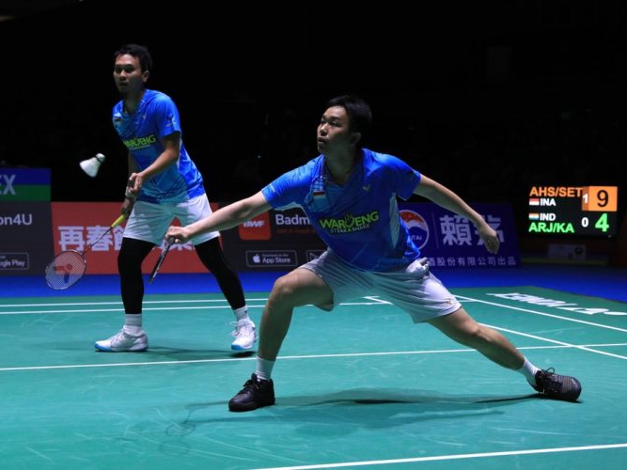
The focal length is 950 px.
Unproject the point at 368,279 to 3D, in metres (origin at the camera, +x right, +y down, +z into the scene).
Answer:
(0.27, 0.22, 4.73)

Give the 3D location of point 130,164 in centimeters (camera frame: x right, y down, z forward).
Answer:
(-124, -47, 644)

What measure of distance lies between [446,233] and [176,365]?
23.9 ft

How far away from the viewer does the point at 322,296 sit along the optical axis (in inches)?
184

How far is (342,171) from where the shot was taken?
456 centimetres

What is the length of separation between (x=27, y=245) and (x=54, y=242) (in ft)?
1.00

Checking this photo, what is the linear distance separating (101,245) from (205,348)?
517 centimetres

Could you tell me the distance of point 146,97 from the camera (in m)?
6.10

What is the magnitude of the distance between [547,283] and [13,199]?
6.36 metres

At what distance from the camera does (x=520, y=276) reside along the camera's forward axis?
473 inches

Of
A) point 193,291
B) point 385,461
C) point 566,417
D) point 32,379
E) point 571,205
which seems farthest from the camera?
point 571,205

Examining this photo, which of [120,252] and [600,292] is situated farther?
[600,292]

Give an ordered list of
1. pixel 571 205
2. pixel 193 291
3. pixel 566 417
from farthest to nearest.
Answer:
pixel 571 205 > pixel 193 291 > pixel 566 417

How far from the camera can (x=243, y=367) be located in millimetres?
5816

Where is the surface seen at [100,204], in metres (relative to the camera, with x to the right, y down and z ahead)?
(-2.55, -0.37, 11.37)

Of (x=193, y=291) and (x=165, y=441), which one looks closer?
(x=165, y=441)

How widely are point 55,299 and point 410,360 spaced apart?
14.2ft

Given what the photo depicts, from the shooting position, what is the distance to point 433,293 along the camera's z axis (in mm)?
4637

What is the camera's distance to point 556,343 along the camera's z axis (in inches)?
268

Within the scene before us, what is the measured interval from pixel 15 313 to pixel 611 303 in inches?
219

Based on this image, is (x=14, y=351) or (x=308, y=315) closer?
(x=14, y=351)

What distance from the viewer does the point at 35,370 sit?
5.63 m

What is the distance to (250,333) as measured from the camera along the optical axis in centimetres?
632
